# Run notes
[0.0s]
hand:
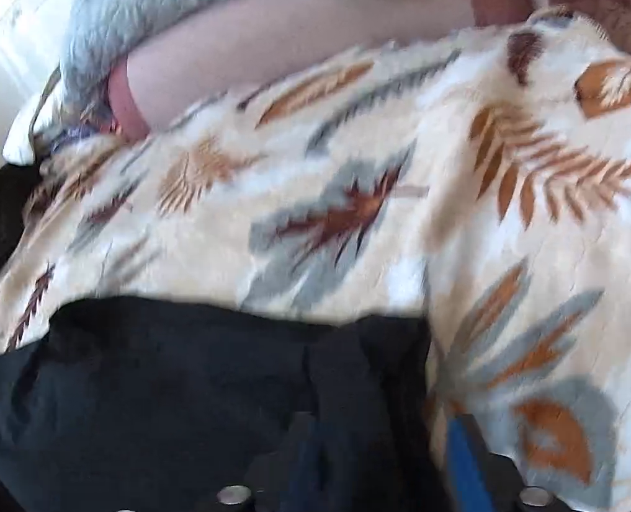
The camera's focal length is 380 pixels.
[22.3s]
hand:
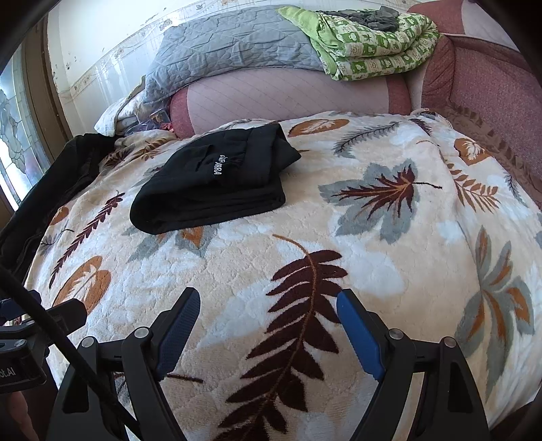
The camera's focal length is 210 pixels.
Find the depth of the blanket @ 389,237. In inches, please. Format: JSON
{"result_in": 6.3}
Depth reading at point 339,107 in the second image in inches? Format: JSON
{"result_in": 19.2}
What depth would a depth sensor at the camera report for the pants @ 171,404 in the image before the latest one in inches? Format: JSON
{"result_in": 8.3}
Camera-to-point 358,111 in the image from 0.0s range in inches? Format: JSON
{"result_in": 14.7}
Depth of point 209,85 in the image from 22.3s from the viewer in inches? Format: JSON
{"result_in": 19.5}
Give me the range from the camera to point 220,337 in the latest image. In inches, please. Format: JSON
{"result_in": 4.9}
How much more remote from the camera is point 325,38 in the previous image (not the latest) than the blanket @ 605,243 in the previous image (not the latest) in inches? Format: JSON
{"result_in": 14.6}
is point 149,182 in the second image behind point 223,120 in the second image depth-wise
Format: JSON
{"result": false}
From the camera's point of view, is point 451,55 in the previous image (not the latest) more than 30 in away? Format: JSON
{"result": false}
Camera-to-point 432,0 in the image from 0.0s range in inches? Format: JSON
{"result_in": 18.7}
